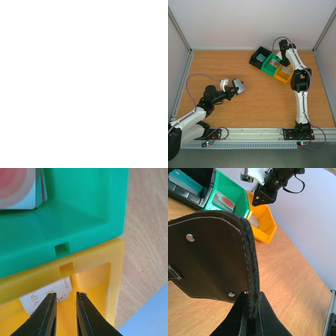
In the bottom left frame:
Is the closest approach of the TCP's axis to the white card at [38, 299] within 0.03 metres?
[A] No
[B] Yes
[A] No
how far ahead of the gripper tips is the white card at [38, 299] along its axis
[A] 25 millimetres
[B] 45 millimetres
[B] 45 millimetres
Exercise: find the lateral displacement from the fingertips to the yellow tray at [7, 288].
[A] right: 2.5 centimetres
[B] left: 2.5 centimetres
[B] left: 2.5 centimetres
